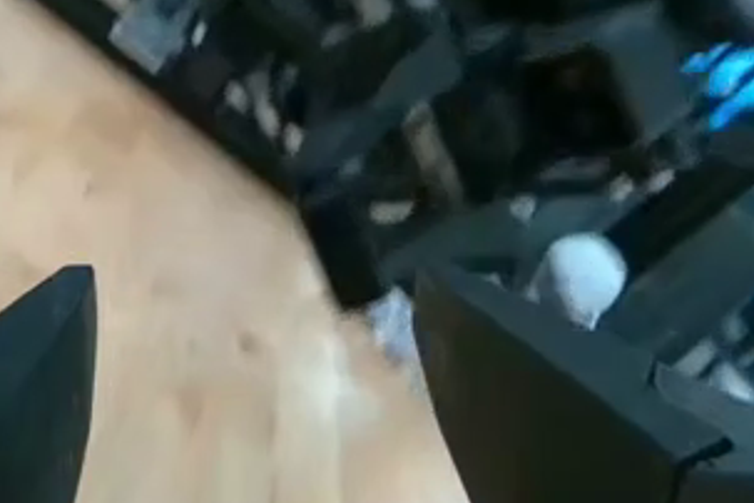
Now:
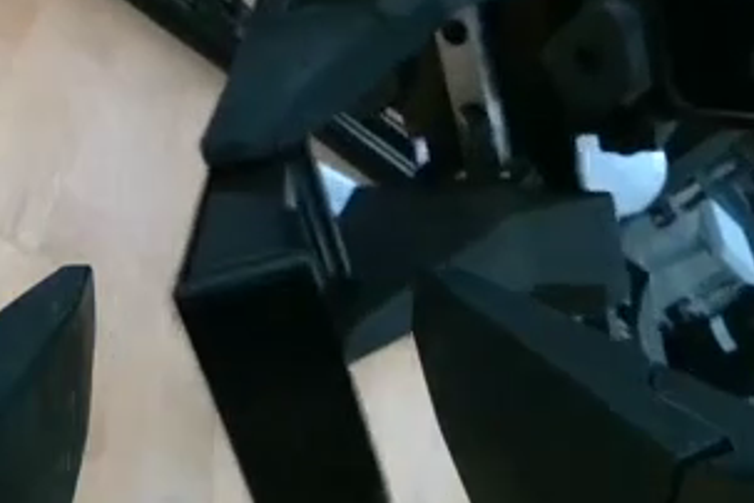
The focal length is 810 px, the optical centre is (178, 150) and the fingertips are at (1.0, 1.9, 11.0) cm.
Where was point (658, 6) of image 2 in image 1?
[525, 99]
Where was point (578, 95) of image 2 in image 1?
[482, 152]
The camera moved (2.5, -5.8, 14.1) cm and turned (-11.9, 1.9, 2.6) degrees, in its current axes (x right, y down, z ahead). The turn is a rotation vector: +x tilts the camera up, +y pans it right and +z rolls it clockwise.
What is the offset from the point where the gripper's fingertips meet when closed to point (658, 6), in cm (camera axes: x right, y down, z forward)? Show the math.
Same point in image 1: (525, 99)
Lens distortion: small
With the camera's turn undone = (525, 99) rotated by (11.9, -1.9, -2.6) degrees = (499, -88)
Parallax in x = 499 - 658 = -159 px
Pixels from centre = 499 - 178 = 321 px
Depth = (focal length * move right - pixels from centre * move ahead) / parallax = (810 * 2.5 - 321 * 14.1) / (-159) = (2025 - 4526.1) / (-159) = -2501.1 / (-159) = 15.7 cm
Right of the camera = (x - centre x) * depth / focal length = (658 - 178) * 15.7 / 810 = 9.3 cm
Down from the camera = (y - centre y) * depth / focal length = (6 - 150) * 15.7 / 810 = -2.8 cm
Offset = (right, down, depth) - fingertips = (9.3, -2.8, 15.7) - (1.0, 1.9, 11.0) = (8.3, -4.7, 4.7) cm
Between the fingers? no
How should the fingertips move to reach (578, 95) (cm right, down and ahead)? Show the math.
Same point in image 1: (482, 152)
Lens distortion: small
With the camera's turn undone = (482, 152) rotated by (11.9, -1.9, -2.6) degrees = (454, -31)
Parallax in y = -31 - 95 = -126 px
Pixels from centre = -31 - 150 = -181 px
Depth = (focal length * move down - pixels from centre * move ahead) / parallax = (810 * (-5.8) - (-181) * 14.1) / (-126) = (-4698 - (-2552.1)) / (-126) = -2145.9 / (-126) = 17.0 cm
Right of the camera = (x - centre x) * depth / focal length = (578 - 178) * 17.0 / 810 = 8.4 cm
Down from the camera = (y - centre y) * depth / focal length = (95 - 150) * 17.0 / 810 = -1.2 cm
Offset = (right, down, depth) - fingertips = (8.4, -1.2, 17.0) - (1.0, 1.9, 11.0) = (7.4, -3.1, 6.0) cm
Between the fingers? no
